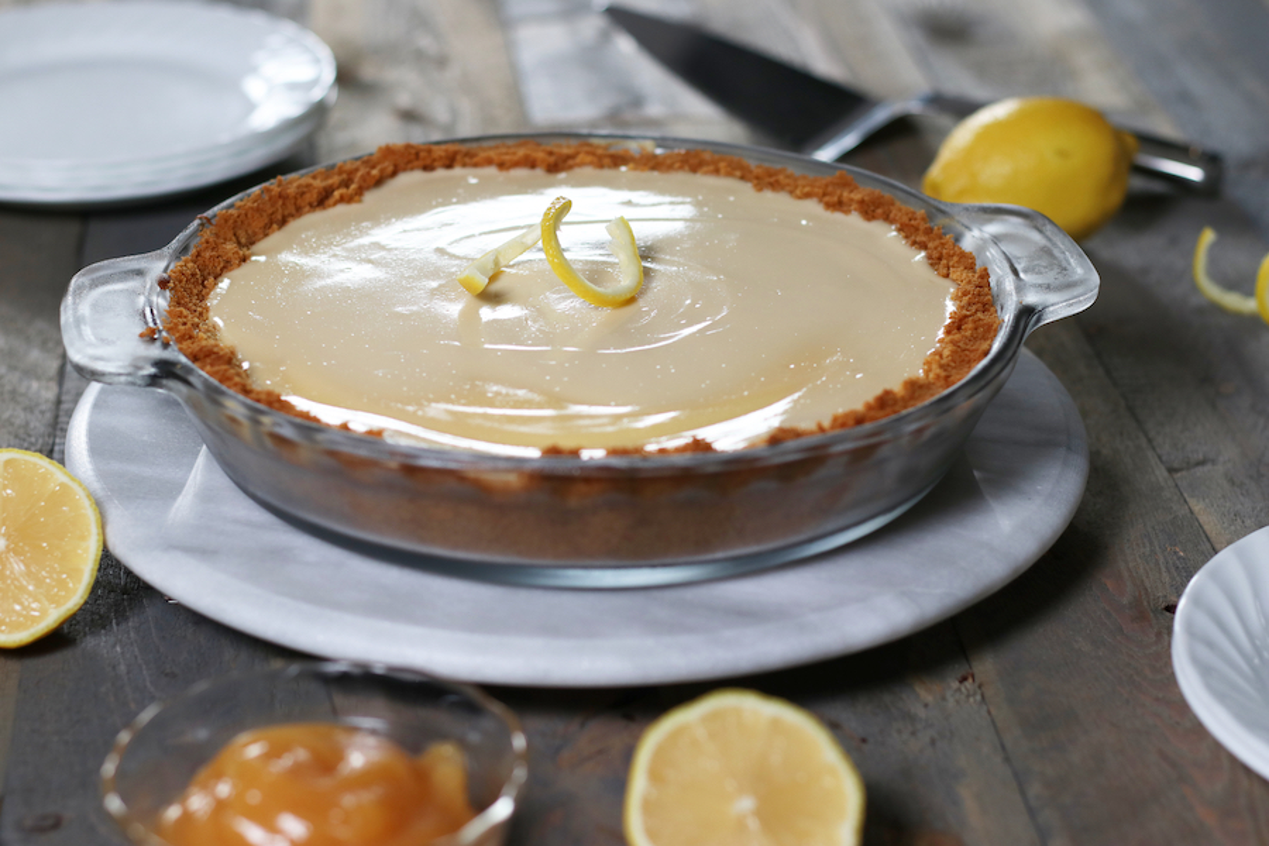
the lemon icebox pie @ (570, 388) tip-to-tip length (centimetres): 29
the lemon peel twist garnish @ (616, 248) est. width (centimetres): 3
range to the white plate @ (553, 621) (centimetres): 48
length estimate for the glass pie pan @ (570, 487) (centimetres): 26
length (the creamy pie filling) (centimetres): 22
